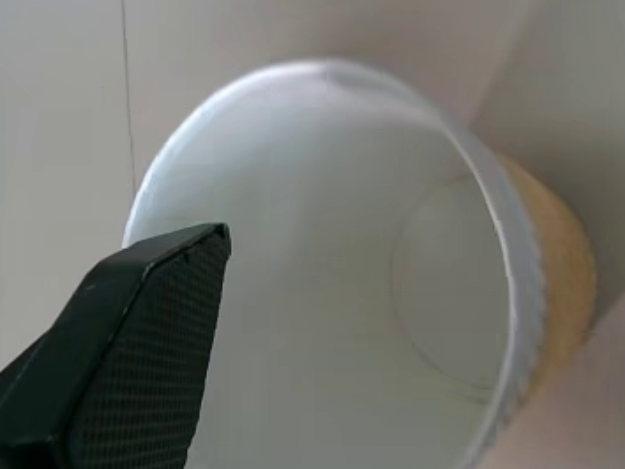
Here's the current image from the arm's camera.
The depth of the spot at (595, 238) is 0.16 meters.
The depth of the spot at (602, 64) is 0.15 meters.
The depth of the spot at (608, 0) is 0.15 meters.
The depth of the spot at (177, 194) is 0.13 meters.
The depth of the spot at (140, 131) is 0.25 meters.
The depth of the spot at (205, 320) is 0.10 meters.
